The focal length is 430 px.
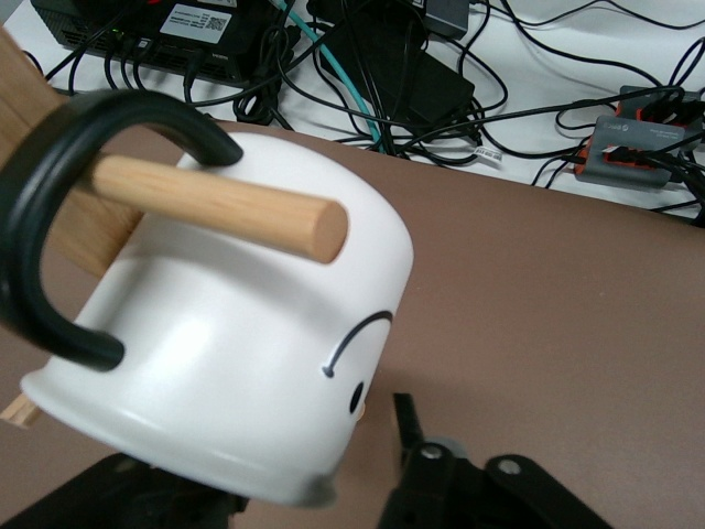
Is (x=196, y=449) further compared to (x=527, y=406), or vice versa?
(x=527, y=406)

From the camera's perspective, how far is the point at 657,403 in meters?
0.380

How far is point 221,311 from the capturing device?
0.317ft

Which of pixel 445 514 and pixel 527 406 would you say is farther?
pixel 527 406

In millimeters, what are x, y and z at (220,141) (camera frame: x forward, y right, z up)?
(104, -33, 31)

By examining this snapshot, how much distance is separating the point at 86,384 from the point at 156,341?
17 mm

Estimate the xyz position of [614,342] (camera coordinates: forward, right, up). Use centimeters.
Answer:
(40.1, 24.5, -6.9)

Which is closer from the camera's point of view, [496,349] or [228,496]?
[228,496]

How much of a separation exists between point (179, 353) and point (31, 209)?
39 millimetres

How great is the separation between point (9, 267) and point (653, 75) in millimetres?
705

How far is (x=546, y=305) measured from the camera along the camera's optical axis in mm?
414

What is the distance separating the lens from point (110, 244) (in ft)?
0.415

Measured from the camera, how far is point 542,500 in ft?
0.312

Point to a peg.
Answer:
(219, 205)

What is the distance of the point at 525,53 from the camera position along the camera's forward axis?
565 mm

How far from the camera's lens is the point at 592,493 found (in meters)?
0.349

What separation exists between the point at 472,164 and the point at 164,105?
1.461 ft

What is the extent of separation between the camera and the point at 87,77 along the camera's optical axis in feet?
1.690
